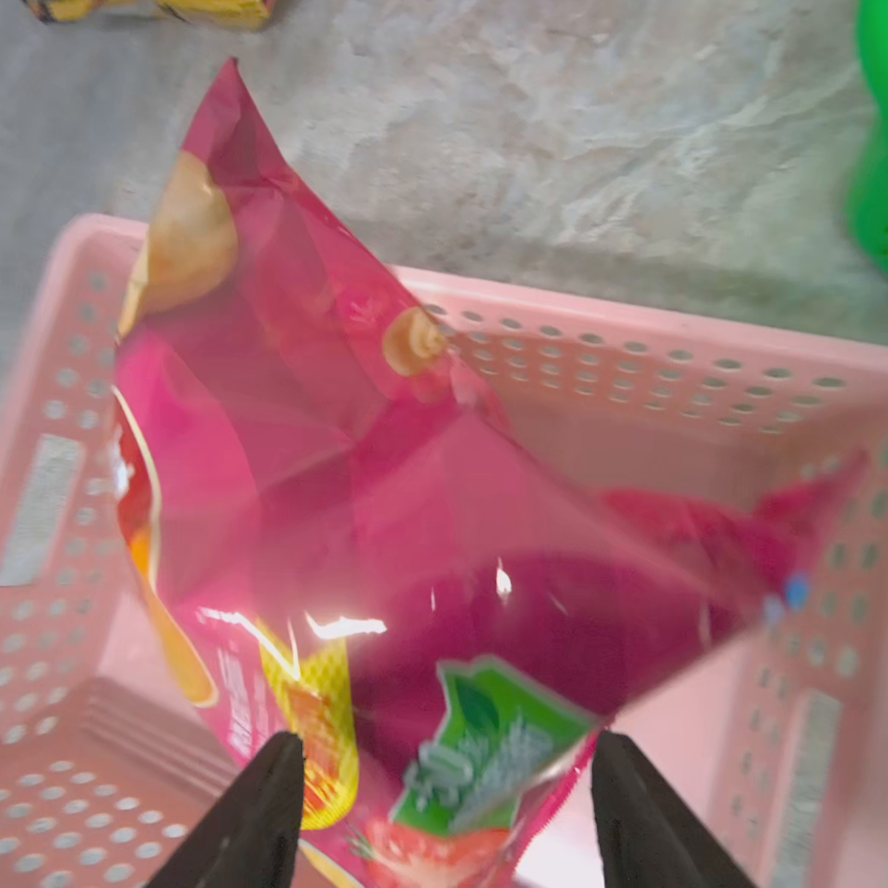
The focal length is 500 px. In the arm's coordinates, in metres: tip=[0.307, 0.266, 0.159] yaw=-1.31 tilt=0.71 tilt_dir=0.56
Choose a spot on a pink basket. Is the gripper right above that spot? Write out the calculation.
Pink basket: at (51, 766)
Spot straight below the gripper: (527, 650)
Gap right in the picture ≈ -0.246 m
Gap up in the picture ≈ -0.061 m
Picture right, in the arm's axes = (cos(yaw), sin(yaw)) = (cos(-1.31), sin(-1.31)) = (0.258, -0.966)
Picture up, in the arm's axes = (-sin(yaw), cos(yaw)) = (0.966, 0.258)
Move = gap right × picture right + gap up × picture up = -0.246 × (0.258, -0.966) + (-0.061) × (0.966, 0.258) = (-0.122, 0.222) m
Goal = tip + move = (0.307, 0.266) + (-0.122, 0.222) = (0.185, 0.488) m
Length of the move = √((-0.122)² + 0.222²) = 0.253 m
Lined up (within 0.02 m)? 0.253 ≥ 0.02, so no
